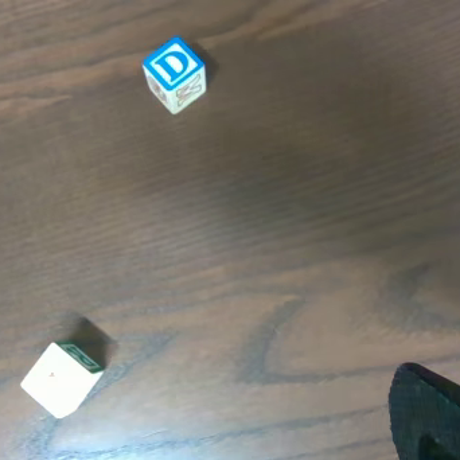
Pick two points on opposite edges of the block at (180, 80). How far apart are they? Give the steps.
Physical span ≈ 4.0 cm
Edge pixels: (156, 51), (196, 99)
Span in the image = sqrt((196 - 156)^2 + (99 - 51)^2) = 62 px
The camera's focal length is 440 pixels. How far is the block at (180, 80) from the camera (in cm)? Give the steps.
Distance = focal length * physical span / span in the image = 440 * 4.0 / 62 = 28.4 cm
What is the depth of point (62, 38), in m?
0.324
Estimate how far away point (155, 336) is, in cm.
27.2
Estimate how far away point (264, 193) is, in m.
0.282
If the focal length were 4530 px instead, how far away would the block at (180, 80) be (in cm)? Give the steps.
Distance = focal length * physical span / span in the image = 4530 * 4.0 / 62 = 292.3 cm
